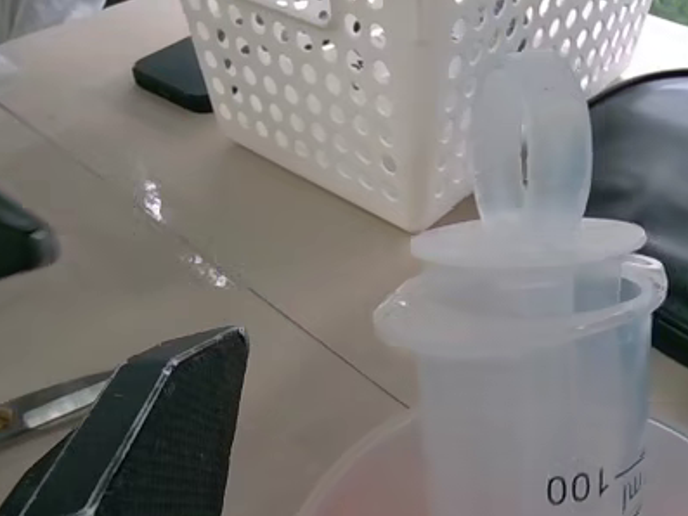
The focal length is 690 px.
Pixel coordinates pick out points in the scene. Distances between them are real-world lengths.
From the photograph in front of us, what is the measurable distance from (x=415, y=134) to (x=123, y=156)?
180 mm

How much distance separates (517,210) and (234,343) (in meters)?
0.046

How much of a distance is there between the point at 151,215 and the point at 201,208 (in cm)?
2.4

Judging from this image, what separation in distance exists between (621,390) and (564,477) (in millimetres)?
15

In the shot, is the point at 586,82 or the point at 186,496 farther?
the point at 586,82

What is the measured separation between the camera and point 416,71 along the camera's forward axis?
25.4 centimetres

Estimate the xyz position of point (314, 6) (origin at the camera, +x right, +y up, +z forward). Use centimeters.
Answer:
(-1.1, 9.7, 27.7)

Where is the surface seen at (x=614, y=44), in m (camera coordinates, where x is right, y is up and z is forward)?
(0.133, 0.105, 0.335)

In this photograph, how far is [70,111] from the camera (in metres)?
0.422

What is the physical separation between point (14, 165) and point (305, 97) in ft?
0.579

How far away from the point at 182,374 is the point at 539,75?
61 millimetres

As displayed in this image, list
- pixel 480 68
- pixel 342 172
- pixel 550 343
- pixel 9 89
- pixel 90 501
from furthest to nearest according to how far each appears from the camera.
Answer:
pixel 9 89 > pixel 342 172 > pixel 480 68 > pixel 550 343 > pixel 90 501

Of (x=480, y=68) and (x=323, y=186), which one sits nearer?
(x=480, y=68)

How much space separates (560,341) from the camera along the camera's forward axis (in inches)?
3.57

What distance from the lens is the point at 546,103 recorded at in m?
0.093

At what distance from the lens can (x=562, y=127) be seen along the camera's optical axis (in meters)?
0.092

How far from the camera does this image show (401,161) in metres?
0.289

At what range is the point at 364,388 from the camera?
0.252 meters

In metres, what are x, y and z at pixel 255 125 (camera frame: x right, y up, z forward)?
(-0.043, 0.065, 0.351)

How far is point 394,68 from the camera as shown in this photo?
0.261 meters

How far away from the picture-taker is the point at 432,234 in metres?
0.108

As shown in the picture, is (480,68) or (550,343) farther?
(480,68)

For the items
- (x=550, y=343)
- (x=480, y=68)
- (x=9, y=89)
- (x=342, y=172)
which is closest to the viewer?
(x=550, y=343)
